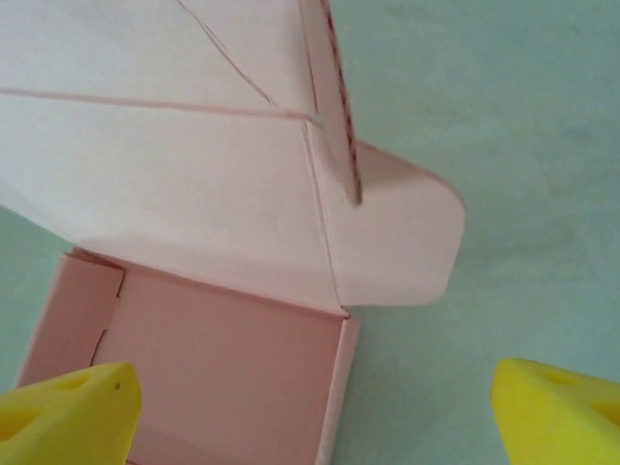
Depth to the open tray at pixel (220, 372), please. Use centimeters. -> ~21.4 cm
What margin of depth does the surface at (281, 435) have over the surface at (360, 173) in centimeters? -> ~10.4 cm
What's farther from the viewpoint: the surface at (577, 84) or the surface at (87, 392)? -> the surface at (577, 84)
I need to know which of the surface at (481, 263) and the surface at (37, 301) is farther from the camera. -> the surface at (37, 301)
